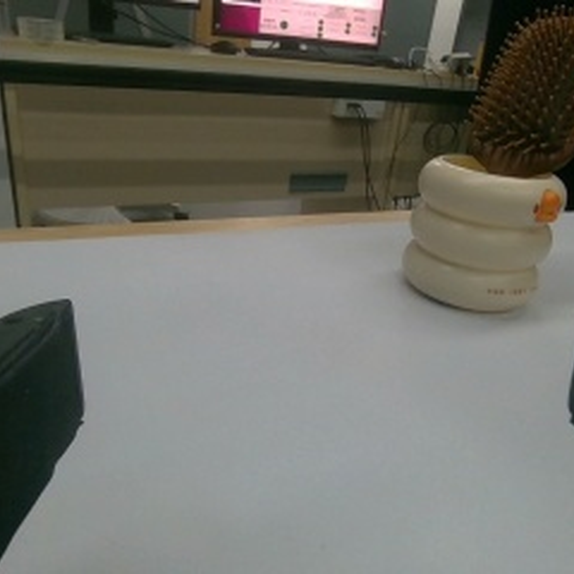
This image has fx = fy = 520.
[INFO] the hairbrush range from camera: 0.366 metres.
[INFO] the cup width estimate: 0.096 metres.
